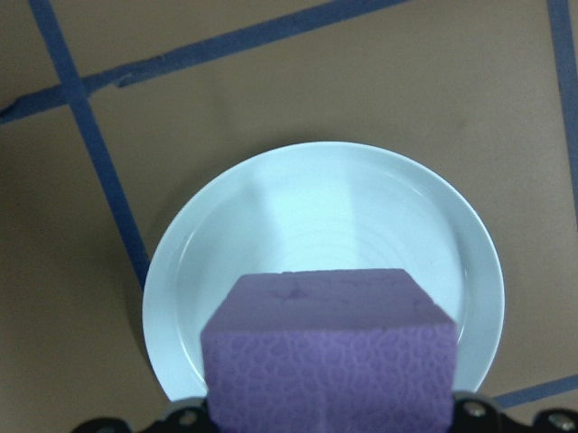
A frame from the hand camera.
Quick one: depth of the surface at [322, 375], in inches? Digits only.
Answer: 4.1
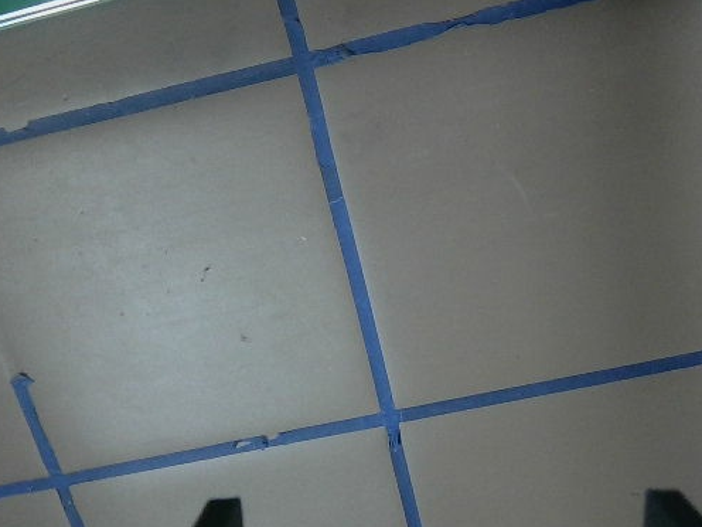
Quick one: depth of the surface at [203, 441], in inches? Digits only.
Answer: 18.6
